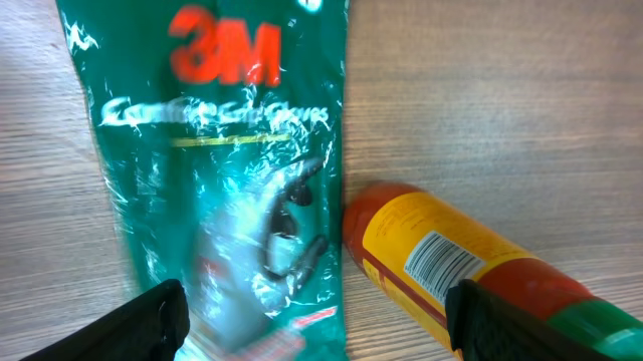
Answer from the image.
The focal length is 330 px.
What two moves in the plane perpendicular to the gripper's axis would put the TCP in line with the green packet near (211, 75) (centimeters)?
left: 6.0; up: 4.6

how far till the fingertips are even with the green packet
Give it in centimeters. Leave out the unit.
11.2

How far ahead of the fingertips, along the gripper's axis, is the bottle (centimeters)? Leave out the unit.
3.9

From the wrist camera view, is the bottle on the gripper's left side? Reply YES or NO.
NO

